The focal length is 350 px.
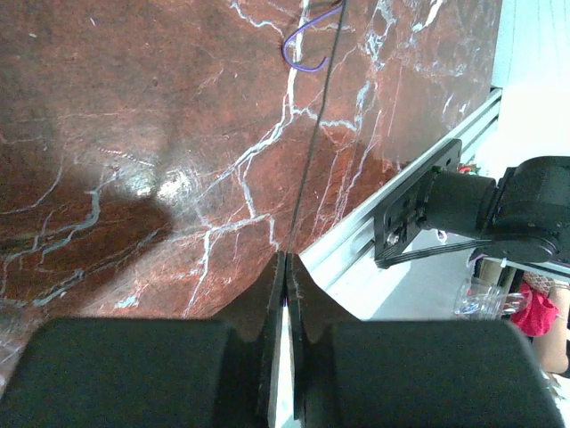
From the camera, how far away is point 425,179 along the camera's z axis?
1.136 feet

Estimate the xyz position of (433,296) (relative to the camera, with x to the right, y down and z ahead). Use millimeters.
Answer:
(216, 120, 510)

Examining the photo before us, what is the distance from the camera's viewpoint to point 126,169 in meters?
0.136

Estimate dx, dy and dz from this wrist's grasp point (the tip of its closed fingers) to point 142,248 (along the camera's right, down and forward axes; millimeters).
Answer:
(-56, -4, -1)

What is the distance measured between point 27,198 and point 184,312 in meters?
0.089

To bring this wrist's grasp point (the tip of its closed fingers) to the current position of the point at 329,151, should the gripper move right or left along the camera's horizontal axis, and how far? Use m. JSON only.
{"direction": "right", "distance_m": 0.036}

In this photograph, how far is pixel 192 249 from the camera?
170mm

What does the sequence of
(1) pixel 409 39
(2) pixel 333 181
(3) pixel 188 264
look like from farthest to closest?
(1) pixel 409 39 > (2) pixel 333 181 > (3) pixel 188 264

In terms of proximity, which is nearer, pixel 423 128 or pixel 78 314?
pixel 78 314

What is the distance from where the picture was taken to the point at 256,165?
7.38 inches

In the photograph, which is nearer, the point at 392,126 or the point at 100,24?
the point at 100,24

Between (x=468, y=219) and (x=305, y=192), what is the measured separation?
7.05 inches

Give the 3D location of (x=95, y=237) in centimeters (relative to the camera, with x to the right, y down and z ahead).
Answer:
(-7.3, 0.9, 13.3)

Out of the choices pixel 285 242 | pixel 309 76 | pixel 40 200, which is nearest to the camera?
pixel 40 200

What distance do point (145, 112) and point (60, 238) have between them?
2.22 inches

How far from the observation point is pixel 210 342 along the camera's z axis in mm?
33

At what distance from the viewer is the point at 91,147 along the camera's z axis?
0.124 m

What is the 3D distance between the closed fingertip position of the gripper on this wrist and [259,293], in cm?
5.3

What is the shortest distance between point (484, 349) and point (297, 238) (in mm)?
200

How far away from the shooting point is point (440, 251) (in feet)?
0.932

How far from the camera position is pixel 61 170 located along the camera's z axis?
11.9 centimetres

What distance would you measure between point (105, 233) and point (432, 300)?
487mm

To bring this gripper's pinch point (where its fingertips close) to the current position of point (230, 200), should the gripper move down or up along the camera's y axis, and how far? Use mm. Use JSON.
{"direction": "up", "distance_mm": 26}

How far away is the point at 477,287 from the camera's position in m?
0.654

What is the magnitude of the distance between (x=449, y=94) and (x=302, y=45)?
0.253 meters

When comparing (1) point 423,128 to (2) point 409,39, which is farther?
(1) point 423,128

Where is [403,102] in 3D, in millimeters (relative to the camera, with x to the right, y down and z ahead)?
(102, -97, 301)
